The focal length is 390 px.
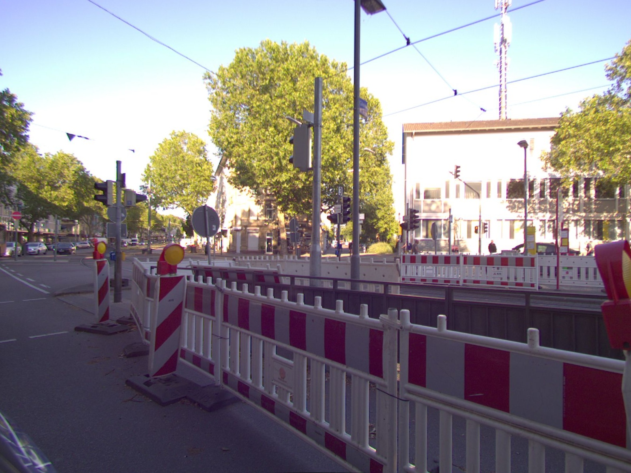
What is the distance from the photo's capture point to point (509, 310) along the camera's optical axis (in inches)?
352

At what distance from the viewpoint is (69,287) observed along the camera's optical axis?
40.9 feet

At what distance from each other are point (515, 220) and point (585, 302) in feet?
97.0

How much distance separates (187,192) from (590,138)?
5077 cm

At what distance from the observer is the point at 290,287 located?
203 inches

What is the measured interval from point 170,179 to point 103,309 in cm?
5287

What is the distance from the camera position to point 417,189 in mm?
44025

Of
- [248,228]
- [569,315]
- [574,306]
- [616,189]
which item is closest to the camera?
[569,315]

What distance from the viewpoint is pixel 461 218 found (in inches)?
1466

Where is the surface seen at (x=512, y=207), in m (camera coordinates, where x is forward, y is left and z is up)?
(36.40, -18.40, 2.61)

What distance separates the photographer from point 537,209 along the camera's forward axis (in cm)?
3585

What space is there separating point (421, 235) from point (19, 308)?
33.9 metres

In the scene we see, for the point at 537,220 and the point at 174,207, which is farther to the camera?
the point at 174,207

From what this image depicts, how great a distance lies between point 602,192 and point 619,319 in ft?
121

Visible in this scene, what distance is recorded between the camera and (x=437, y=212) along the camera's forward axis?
3779 cm

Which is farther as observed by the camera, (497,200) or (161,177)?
(161,177)

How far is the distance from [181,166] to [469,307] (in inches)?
2201

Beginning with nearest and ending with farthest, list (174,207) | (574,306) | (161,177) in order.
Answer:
(574,306), (161,177), (174,207)

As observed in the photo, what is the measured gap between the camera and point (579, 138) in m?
26.6

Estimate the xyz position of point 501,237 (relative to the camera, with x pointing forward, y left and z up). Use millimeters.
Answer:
(36936, -17593, -126)

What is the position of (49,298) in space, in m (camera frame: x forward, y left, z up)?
(10.63, 7.08, -1.59)

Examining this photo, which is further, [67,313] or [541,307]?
[541,307]

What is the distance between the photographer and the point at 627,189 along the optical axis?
34.3 metres
